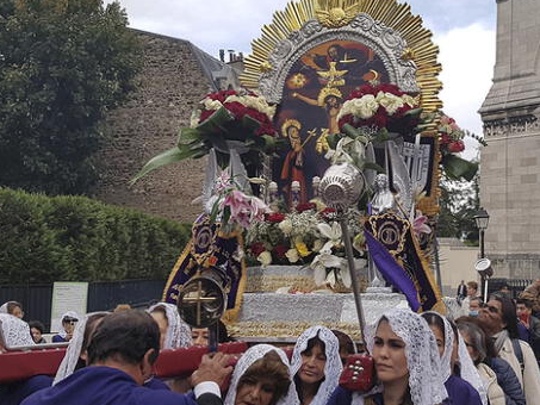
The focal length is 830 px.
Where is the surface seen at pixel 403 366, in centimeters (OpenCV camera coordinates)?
(59, 72, 367)

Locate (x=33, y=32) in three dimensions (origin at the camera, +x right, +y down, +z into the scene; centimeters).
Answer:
(-731, -526, 2607)

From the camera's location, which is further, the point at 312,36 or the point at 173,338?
the point at 312,36

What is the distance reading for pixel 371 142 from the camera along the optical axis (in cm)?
907

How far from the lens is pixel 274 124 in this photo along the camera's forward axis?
34.8 ft

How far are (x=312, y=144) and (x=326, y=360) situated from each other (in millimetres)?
6194

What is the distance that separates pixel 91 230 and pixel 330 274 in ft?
45.5

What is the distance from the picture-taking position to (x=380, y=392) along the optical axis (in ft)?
12.5

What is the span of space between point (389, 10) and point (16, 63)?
18.8 metres

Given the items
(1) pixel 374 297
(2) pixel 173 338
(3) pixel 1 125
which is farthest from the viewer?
(3) pixel 1 125

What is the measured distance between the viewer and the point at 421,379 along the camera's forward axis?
3658 millimetres

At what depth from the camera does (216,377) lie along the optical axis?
369cm

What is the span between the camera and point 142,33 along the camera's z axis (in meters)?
33.7

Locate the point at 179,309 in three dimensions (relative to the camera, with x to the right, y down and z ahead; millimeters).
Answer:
(-503, 593, 4658)

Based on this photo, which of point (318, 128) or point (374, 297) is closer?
point (374, 297)

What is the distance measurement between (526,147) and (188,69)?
13.3 m

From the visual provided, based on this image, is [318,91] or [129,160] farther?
[129,160]

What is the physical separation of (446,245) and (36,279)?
18.3m

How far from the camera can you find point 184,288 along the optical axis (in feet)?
15.2

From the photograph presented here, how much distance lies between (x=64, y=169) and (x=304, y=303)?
2050cm

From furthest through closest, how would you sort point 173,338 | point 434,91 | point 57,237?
point 57,237 > point 434,91 > point 173,338

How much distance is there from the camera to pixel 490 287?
71.1 feet

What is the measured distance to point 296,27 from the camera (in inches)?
418
